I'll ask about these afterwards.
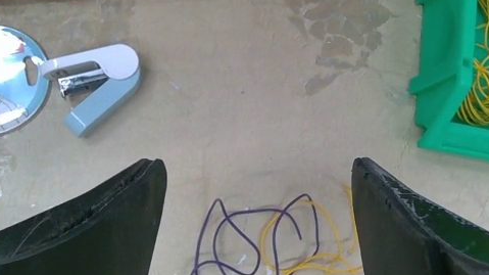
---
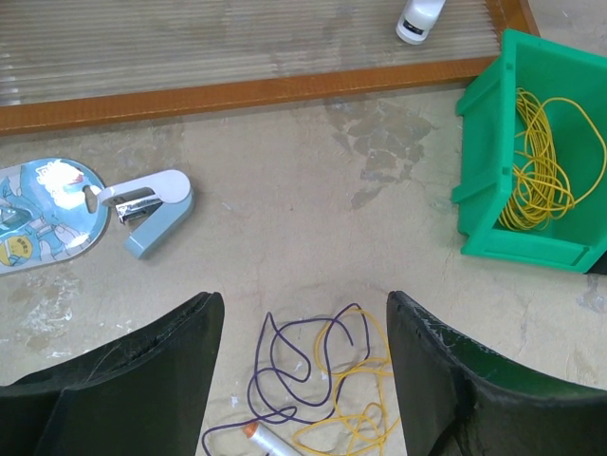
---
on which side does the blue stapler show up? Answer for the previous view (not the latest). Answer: Left
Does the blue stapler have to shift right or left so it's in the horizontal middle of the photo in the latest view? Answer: Right
